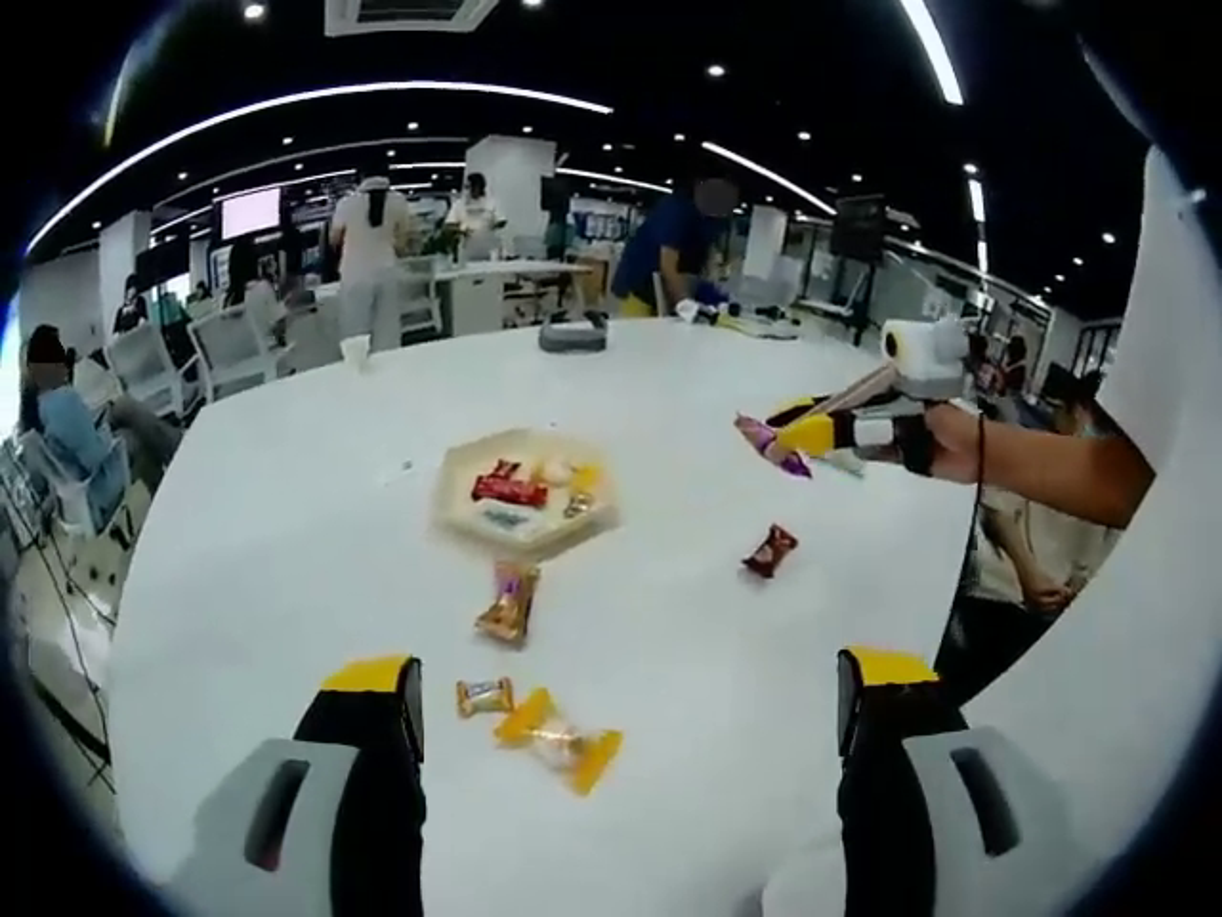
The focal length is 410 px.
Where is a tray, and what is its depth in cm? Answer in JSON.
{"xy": [459, 503], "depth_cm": 41.2}
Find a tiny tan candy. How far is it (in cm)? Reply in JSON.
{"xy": [485, 698], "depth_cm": 24.3}
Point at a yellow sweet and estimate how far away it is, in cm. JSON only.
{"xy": [558, 738], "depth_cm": 21.6}
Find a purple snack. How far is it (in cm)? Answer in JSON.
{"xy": [770, 442], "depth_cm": 31.6}
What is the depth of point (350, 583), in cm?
30.9
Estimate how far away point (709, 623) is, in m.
0.330
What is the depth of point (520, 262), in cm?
310.5
